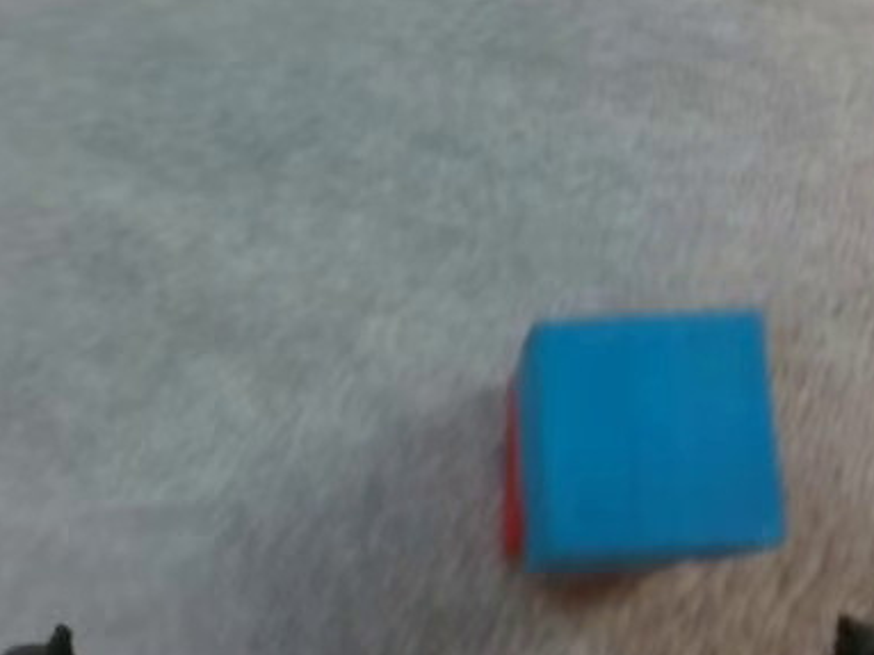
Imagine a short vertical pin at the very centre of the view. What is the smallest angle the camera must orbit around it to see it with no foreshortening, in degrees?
74 deg.
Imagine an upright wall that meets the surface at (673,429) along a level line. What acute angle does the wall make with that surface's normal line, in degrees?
1 deg.
